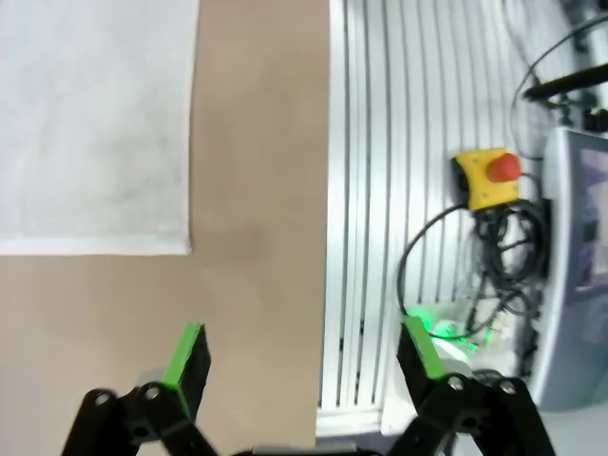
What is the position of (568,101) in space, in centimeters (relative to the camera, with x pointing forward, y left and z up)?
(44.0, -46.2, 23.3)

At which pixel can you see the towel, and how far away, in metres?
(96, 124), 0.288 metres

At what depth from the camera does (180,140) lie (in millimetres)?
301

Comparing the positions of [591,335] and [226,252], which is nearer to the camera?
[226,252]

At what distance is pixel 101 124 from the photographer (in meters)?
0.289

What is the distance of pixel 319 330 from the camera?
1.119 feet

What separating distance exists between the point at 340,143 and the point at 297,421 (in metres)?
0.355

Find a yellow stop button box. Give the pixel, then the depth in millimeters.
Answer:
(489, 177), 414 millimeters

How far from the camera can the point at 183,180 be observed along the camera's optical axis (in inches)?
12.08

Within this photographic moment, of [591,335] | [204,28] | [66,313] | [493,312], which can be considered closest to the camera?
[204,28]

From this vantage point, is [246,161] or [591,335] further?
[591,335]

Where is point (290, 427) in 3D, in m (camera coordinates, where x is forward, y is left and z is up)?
(0.355, 0.015, -0.223)

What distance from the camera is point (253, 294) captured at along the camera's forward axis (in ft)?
1.080

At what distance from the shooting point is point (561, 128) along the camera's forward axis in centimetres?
42.2

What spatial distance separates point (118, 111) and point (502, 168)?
44.8 cm

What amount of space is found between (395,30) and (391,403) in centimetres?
58.6

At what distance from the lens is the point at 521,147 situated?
487 mm

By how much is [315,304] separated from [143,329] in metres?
0.180

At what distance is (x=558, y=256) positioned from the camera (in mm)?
454
